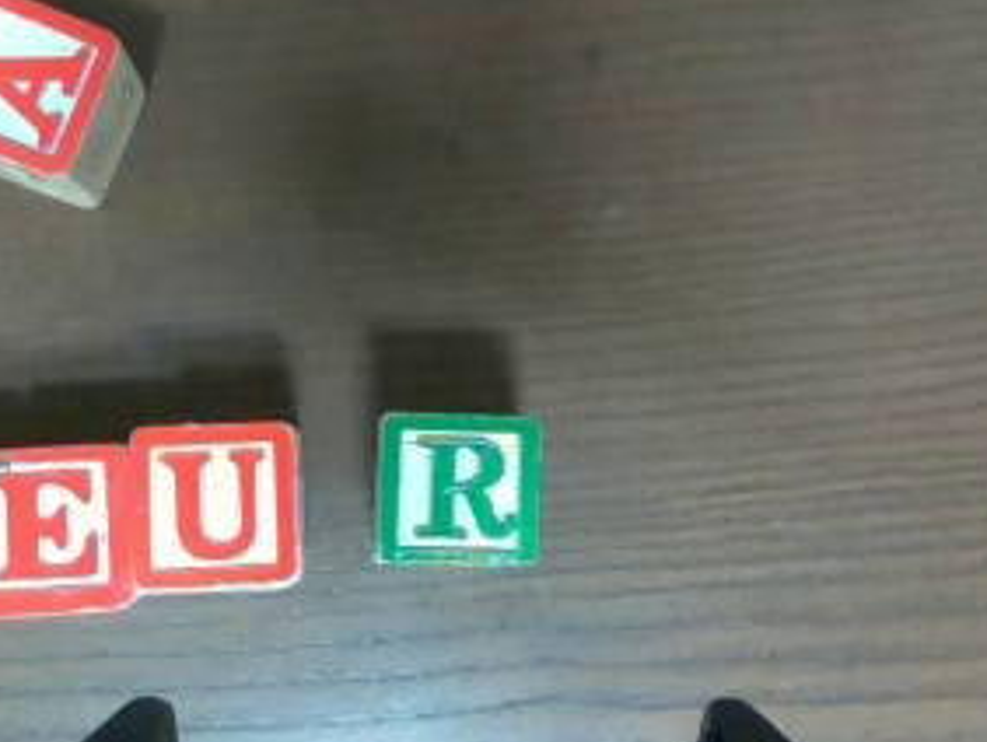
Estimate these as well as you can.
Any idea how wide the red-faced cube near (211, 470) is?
3.0 centimetres
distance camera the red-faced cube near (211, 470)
20.9 centimetres
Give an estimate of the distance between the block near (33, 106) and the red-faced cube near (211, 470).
7.5 centimetres
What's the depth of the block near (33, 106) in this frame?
21.1 centimetres
